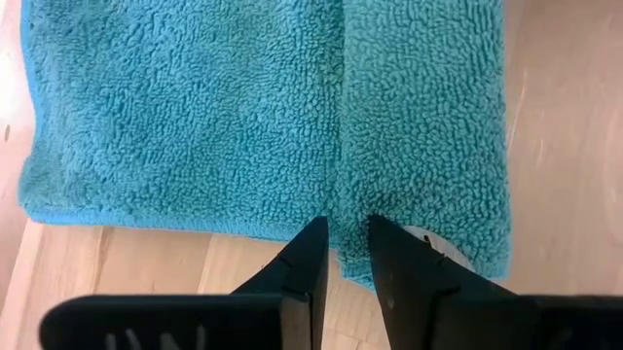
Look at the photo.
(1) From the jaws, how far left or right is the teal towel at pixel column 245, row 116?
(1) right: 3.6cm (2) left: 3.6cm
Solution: 2
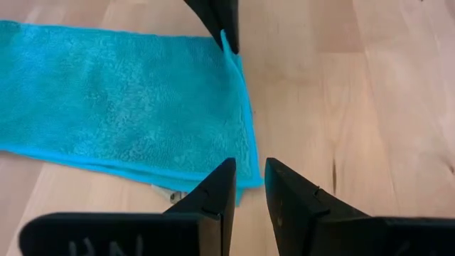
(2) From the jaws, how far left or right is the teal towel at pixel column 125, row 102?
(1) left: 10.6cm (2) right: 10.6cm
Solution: 1
